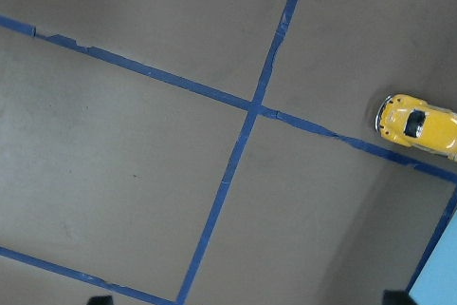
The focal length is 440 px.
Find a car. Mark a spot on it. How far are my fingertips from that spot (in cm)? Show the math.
Where the fingertips would meet: at (244, 303), depth ≈ 16.0 cm
Car: at (410, 123), depth ≈ 42.4 cm
Ahead = object depth − fingertip depth = 42.4 − 16.0 = 26.4 cm
Right of the fingertips ≈ 17.8 cm
Down from the fingertips ≈ -7.8 cm
Total distance = √(ahead² + right² + down²) = √(26.4² + 17.8² + (-7.8)²) = 32.8 cm
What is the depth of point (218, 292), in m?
0.493
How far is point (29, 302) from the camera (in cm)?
49.5
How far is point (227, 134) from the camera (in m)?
0.457
